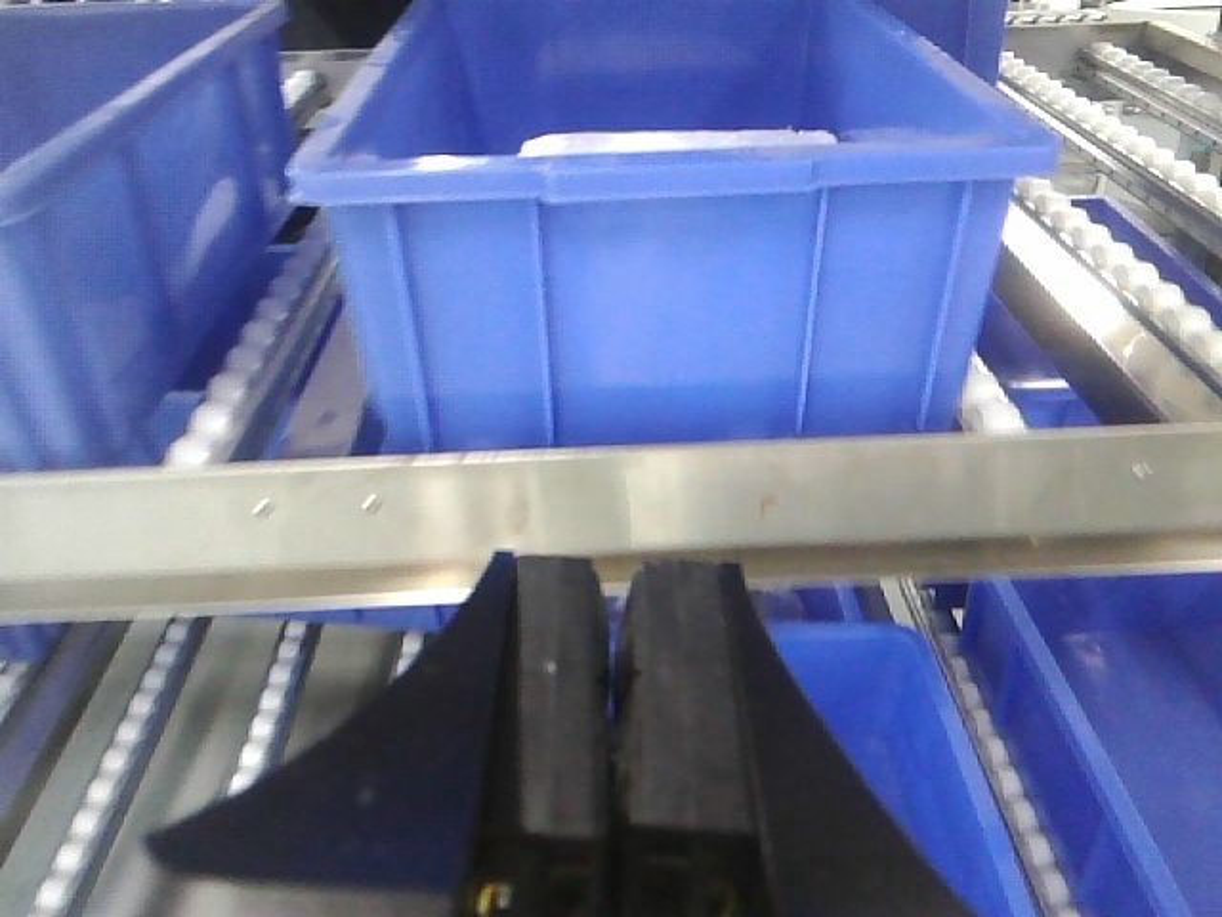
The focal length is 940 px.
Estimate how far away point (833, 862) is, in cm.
7.0
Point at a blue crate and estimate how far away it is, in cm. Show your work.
Position in the image: (760, 291)
Edges: (335, 229), (1006, 202)
Span in the image = sqrt((1006 - 335)**2 + (229 - 202)**2) = 672 px
Actual span ~ 32.2 cm
Distance = focal length * actual span / span in the image = 940 * 32.2 / 672 = 45.0 cm
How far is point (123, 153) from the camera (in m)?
0.541
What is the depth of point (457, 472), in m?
0.487
